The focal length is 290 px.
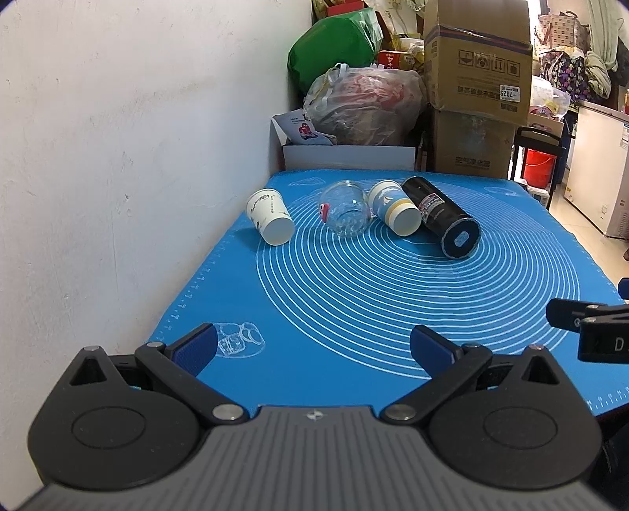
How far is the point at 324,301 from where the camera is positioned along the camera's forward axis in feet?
1.107

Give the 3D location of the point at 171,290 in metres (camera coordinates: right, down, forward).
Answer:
(-0.203, 0.046, 0.373)

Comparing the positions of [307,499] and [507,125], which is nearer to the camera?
[307,499]

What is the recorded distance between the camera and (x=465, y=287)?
338 millimetres

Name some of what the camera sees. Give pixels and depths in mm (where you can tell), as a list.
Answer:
- black flask (440, 217): 385 mm
- white plaster wall (117, 157): 259 mm
- clear glass (346, 213)
- white paper cup (271, 221): 419 mm

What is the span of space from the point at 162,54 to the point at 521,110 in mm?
774

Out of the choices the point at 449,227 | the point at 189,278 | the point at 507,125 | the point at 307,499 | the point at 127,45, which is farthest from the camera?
the point at 507,125

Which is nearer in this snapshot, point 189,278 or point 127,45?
point 127,45

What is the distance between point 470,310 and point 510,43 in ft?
2.155

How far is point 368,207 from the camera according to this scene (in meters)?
0.442

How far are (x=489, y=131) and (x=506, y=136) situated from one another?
0.057 metres

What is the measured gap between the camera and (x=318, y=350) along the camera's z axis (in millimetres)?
280

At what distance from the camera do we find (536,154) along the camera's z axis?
175.7cm

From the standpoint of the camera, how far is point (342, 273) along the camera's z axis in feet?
1.254

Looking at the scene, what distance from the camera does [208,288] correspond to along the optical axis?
0.371 m

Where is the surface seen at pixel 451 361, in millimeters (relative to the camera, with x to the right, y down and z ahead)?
(50, 38, 95)

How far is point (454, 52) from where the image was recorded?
50.9 cm

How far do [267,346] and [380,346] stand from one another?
115mm
